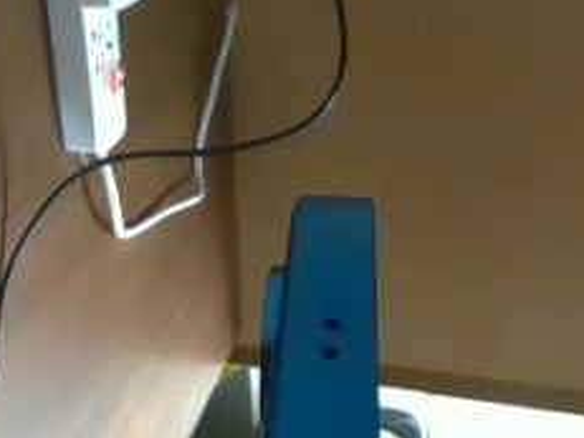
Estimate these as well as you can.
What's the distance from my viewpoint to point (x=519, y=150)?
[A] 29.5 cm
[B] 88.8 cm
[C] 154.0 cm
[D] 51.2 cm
[B] 88.8 cm
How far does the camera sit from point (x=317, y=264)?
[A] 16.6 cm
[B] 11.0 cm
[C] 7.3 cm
[B] 11.0 cm
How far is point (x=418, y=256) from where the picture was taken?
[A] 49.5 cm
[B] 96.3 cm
[B] 96.3 cm
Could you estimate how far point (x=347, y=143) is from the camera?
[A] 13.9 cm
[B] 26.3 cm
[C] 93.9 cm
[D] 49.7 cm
[C] 93.9 cm
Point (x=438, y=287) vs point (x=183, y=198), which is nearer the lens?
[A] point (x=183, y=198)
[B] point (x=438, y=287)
[A] point (x=183, y=198)
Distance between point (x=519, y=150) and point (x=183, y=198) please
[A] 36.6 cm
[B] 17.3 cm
[A] 36.6 cm
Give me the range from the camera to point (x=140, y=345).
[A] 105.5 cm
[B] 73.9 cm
[B] 73.9 cm
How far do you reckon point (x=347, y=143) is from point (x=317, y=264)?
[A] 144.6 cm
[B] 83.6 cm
[B] 83.6 cm
